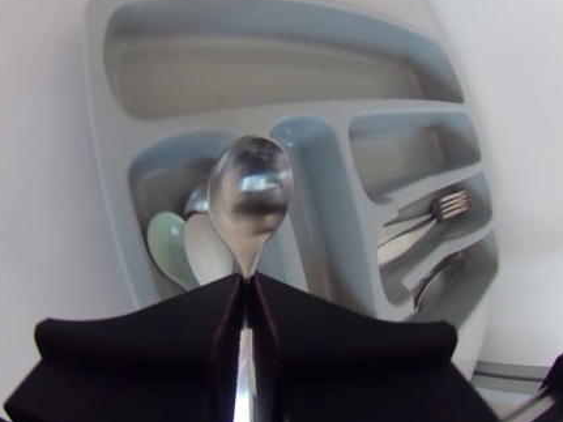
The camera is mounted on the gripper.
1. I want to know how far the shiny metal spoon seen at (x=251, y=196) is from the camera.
About 95 mm.
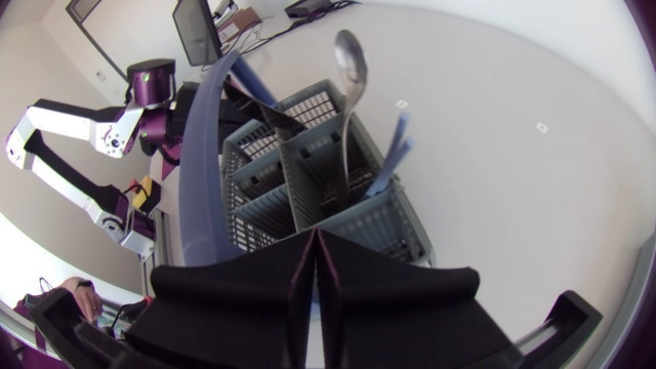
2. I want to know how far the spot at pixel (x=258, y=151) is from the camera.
About 310 mm.
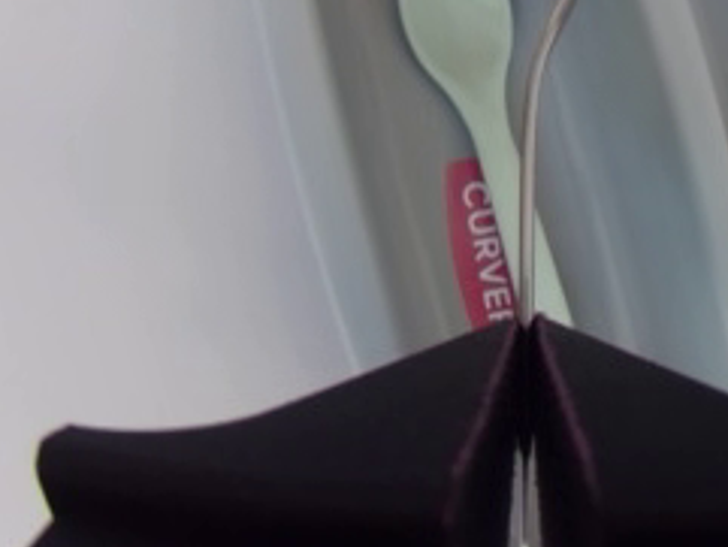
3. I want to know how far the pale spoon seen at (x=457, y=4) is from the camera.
About 137 mm.
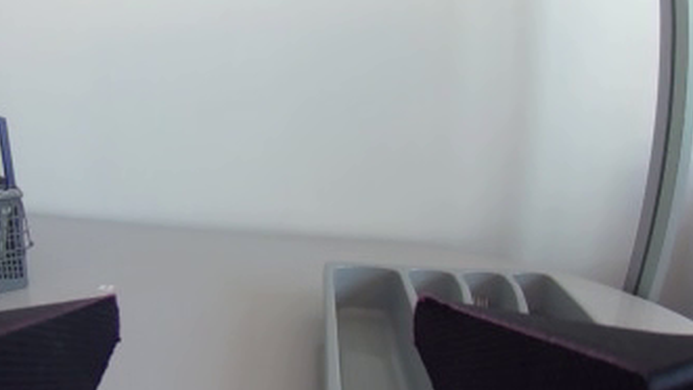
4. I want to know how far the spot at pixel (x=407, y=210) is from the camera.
About 829 mm.
